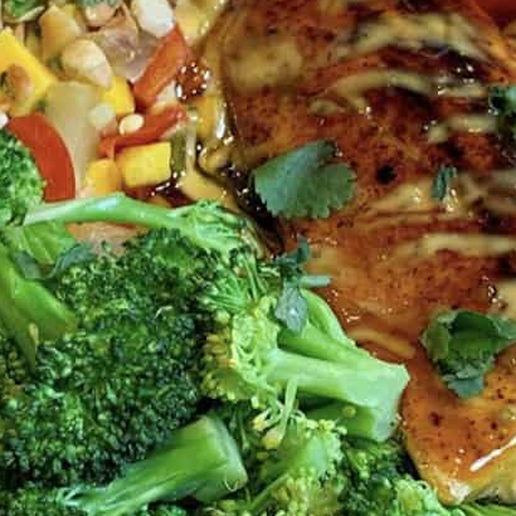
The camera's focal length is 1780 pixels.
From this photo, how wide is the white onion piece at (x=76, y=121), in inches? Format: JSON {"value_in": 0.5}
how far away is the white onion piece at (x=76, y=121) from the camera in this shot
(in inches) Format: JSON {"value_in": 15.3}
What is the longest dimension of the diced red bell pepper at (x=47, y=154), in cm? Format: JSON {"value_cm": 2.0}
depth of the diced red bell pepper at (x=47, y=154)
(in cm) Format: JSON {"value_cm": 38.0}
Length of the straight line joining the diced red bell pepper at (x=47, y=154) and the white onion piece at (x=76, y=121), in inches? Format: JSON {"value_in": 0.5}
